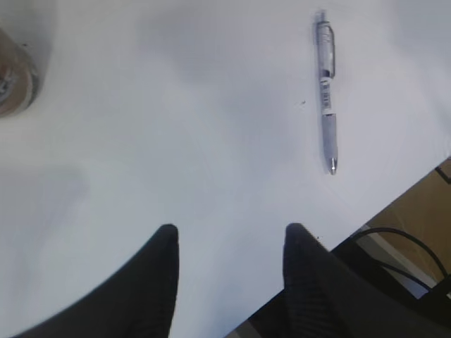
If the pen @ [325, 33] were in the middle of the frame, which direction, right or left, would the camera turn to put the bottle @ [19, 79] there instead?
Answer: left
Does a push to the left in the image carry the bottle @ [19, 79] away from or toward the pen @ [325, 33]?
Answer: away from
